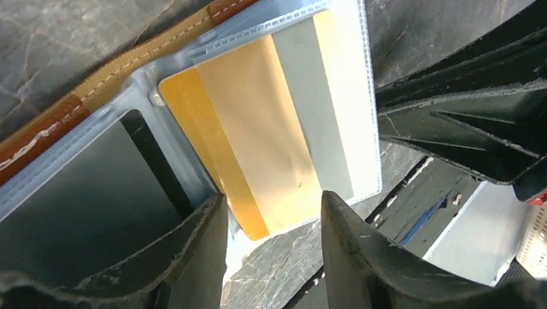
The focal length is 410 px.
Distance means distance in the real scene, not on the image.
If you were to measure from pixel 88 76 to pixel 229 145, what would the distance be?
4.7 centimetres

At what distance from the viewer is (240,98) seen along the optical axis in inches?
4.85

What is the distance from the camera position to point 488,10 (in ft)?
0.855

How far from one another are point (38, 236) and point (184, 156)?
0.146ft

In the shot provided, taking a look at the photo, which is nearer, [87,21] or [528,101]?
[87,21]

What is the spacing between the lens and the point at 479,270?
59.1 cm

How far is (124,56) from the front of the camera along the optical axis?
0.349 ft

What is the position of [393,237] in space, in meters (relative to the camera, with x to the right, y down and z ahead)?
(0.090, 0.062, 0.301)

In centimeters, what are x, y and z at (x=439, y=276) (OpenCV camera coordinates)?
(3.1, 2.2, 7.4)

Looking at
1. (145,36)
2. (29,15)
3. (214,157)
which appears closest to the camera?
(29,15)

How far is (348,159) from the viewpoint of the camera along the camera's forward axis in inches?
6.05

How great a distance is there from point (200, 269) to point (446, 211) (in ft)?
1.010

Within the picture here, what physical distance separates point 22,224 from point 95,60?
0.043 metres

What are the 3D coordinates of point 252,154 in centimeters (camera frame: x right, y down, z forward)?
(-0.7, 0.0, 13.7)

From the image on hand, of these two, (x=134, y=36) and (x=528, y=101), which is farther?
(x=528, y=101)

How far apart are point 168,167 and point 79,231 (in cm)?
3.0

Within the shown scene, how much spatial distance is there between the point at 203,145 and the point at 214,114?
11 millimetres

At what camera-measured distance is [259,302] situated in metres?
0.205

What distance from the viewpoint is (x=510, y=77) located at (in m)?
0.148

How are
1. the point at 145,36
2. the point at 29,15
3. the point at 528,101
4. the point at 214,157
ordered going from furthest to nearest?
the point at 528,101 > the point at 214,157 > the point at 145,36 > the point at 29,15

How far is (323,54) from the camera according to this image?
123 mm

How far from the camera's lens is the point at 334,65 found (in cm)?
12.7

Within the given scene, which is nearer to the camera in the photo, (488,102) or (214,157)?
(214,157)
